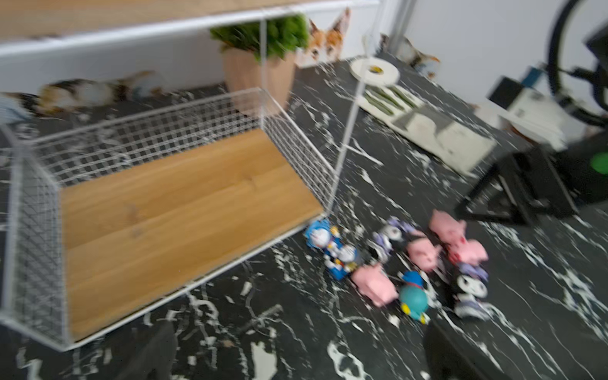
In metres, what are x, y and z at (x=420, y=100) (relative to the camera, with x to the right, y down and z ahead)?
(0.269, -0.196, 0.604)

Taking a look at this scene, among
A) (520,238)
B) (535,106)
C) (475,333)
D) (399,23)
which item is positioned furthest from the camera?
(399,23)

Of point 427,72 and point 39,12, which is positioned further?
point 427,72

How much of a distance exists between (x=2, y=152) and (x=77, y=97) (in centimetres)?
13.8

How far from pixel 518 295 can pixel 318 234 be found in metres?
0.26

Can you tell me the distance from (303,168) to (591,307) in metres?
0.41

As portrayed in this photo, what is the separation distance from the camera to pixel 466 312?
284 mm

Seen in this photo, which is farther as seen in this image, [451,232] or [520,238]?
[520,238]

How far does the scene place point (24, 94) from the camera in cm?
41.4

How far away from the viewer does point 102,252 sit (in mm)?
282

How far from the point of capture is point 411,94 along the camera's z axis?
618 millimetres

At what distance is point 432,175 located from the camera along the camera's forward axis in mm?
448

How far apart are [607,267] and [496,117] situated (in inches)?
11.74

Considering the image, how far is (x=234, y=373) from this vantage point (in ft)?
0.80

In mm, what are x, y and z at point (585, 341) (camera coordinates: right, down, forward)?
(320, 162, 302)

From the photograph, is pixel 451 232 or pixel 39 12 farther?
pixel 451 232

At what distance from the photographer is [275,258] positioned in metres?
0.32

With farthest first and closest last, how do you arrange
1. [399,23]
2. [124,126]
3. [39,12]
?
1. [399,23]
2. [124,126]
3. [39,12]

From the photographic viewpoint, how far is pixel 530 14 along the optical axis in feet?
1.70

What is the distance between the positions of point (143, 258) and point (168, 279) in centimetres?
3.9

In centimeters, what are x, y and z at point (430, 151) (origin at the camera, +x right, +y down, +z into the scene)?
(23.1, -6.7, 47.9)

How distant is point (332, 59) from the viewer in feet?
2.29

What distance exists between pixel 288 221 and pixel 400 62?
61.0 centimetres
